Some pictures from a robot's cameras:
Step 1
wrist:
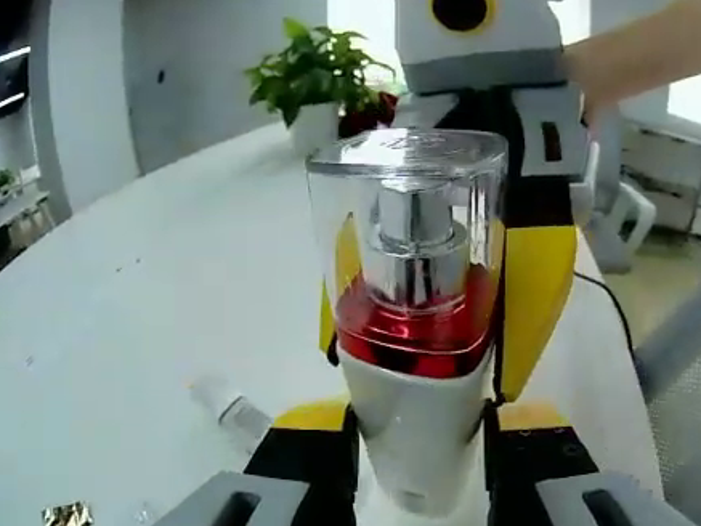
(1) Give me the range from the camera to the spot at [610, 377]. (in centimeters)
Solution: 19.0 centimetres.
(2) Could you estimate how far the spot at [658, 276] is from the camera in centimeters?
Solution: 130.8 centimetres.
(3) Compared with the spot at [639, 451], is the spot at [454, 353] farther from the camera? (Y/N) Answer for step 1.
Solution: N.
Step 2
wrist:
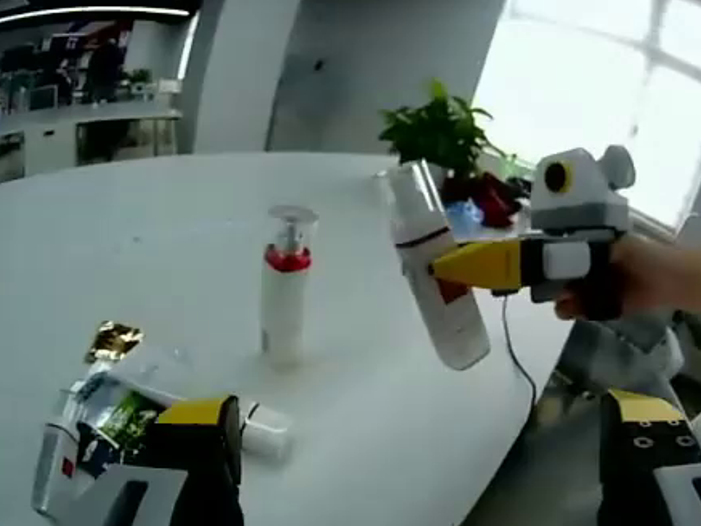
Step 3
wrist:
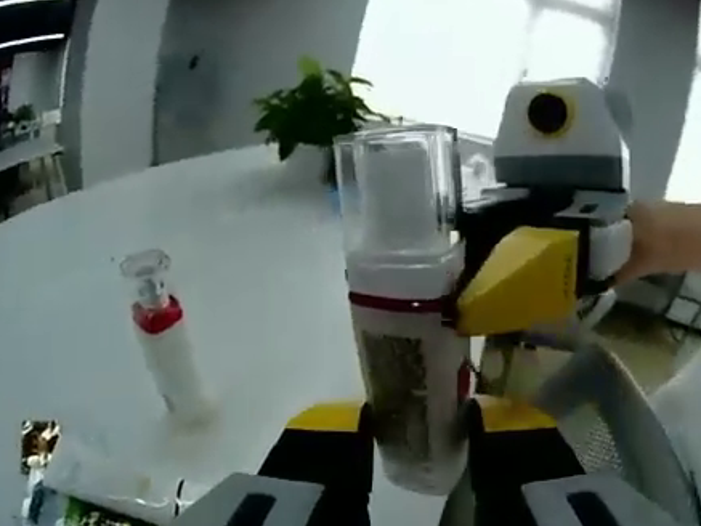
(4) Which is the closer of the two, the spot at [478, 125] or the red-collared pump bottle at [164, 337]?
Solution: The red-collared pump bottle at [164, 337].
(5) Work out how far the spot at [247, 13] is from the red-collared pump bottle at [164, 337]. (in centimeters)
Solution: 296.2 centimetres.
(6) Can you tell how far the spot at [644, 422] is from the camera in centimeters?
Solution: 13.7 centimetres.
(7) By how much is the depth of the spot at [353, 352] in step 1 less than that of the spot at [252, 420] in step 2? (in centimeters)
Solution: 17.5 centimetres.
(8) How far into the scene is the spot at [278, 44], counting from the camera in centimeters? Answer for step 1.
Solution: 201.6 centimetres.
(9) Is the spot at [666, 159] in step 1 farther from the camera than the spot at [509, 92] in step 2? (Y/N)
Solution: N.
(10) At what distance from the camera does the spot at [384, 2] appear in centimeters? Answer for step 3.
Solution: 184.7 centimetres.
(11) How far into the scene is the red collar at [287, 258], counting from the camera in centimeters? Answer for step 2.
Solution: 30.1 centimetres.
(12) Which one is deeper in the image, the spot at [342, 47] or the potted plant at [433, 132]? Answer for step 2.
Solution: The spot at [342, 47].
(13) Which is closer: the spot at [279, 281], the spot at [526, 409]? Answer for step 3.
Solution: The spot at [526, 409].
